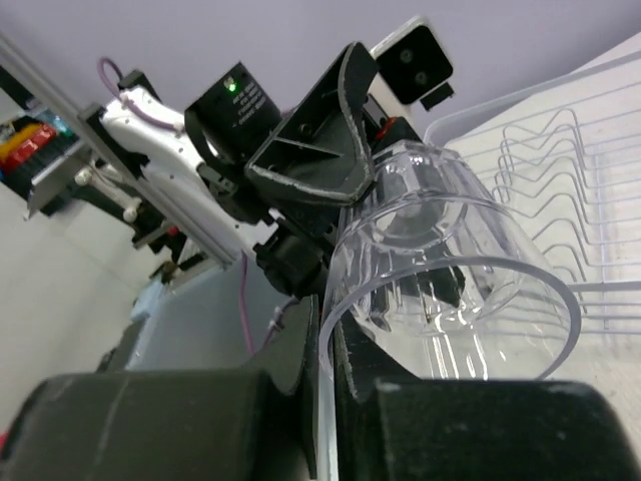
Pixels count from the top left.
| true distance point (x=526, y=204) to point (x=238, y=225) | 14.8 inches |
| point (x=2, y=231) depth | 88.9 inches |
| closer to viewer point (x=125, y=285) vs point (x=574, y=176) | point (x=574, y=176) |
| point (x=19, y=222) depth from viewpoint | 93.1 inches |
| camera depth of point (x=238, y=225) | 20.2 inches |
